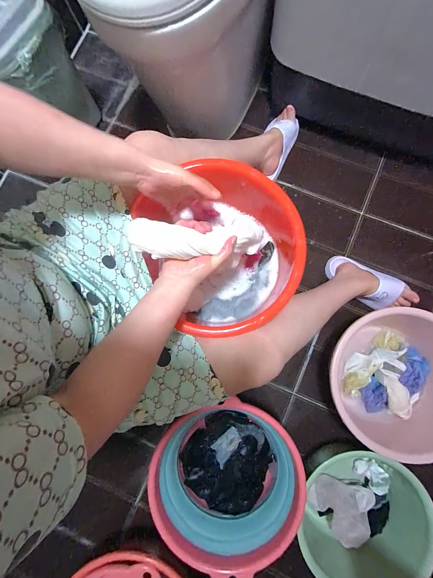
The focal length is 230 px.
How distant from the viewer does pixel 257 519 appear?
56.2 centimetres

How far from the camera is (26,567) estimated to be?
65.1cm

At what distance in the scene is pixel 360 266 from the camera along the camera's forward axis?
2.215 ft

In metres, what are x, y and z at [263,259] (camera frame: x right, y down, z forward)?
(0.117, -0.069, 0.570)

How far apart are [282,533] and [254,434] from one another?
205 millimetres

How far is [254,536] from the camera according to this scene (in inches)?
21.02

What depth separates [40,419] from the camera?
0.225 m

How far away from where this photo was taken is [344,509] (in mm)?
568

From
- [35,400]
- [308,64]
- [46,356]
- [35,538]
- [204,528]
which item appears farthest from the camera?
[308,64]

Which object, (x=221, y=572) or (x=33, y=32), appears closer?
(x=221, y=572)

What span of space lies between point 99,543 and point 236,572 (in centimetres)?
41.5

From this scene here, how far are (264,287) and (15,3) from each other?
830mm

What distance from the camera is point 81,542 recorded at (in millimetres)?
654

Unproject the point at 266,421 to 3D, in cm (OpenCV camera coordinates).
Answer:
(12.2, 32.2, 54.6)

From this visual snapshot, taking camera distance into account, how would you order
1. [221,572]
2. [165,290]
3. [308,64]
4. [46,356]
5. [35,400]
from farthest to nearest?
[308,64] > [221,572] > [165,290] > [46,356] > [35,400]

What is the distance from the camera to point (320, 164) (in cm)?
82.1

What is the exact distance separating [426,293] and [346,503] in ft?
2.079

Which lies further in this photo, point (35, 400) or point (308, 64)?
point (308, 64)

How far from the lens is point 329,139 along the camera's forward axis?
2.547ft

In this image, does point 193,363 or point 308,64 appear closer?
point 193,363

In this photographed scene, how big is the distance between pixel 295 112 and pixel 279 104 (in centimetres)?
6.0

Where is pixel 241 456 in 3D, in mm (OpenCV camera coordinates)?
(70, 460, 618)

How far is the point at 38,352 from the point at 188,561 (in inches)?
23.60
